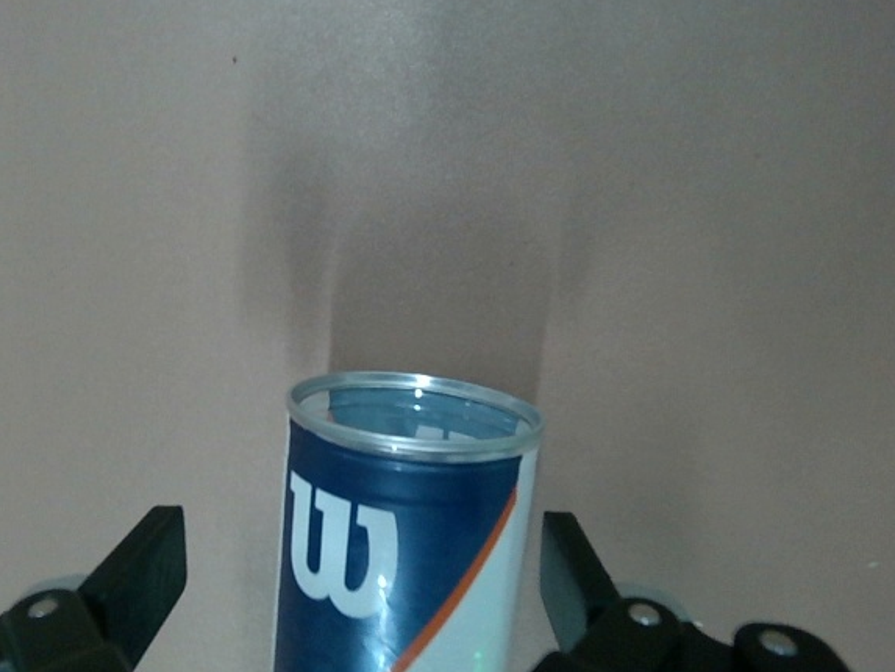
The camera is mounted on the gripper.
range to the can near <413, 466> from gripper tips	0.036 m
